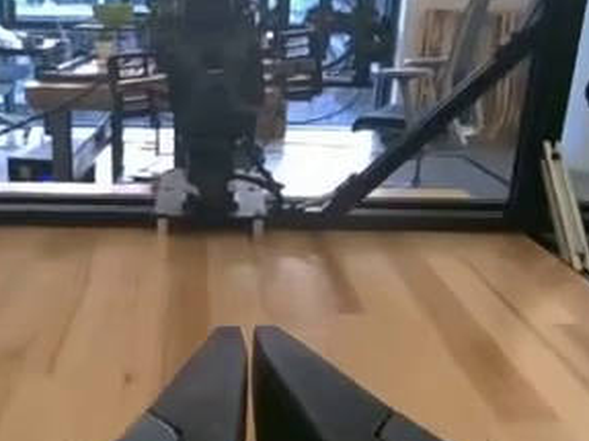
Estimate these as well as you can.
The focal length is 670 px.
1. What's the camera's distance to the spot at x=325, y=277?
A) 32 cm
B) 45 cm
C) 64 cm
C
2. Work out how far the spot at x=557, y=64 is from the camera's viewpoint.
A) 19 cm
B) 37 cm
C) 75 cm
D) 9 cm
C
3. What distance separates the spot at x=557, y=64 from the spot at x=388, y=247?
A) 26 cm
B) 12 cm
A
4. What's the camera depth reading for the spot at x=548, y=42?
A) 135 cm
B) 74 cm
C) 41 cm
B
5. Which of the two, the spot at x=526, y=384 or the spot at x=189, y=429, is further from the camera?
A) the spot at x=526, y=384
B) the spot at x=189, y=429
A
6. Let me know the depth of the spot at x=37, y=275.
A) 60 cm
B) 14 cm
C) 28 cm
A
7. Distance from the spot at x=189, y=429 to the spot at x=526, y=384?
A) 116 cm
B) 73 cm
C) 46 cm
C
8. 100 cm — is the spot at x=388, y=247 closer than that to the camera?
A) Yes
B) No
A
